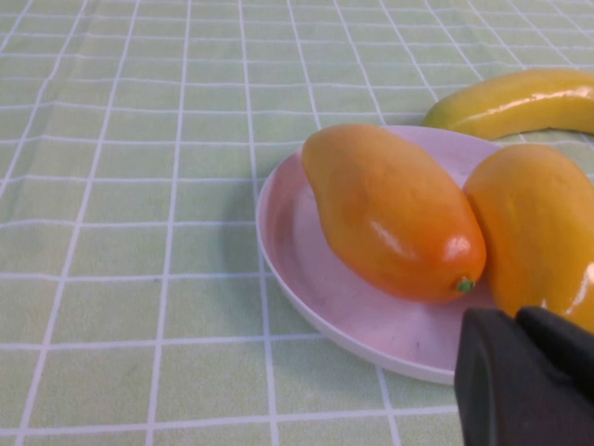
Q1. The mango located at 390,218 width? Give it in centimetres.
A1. I'd estimate 6.8 centimetres.

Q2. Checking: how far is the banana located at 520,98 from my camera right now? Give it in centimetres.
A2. The depth is 38.8 centimetres.

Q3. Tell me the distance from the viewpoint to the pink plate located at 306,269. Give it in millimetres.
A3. 291 millimetres, roughly.

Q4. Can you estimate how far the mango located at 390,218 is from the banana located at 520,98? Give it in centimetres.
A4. Approximately 20.6 centimetres.

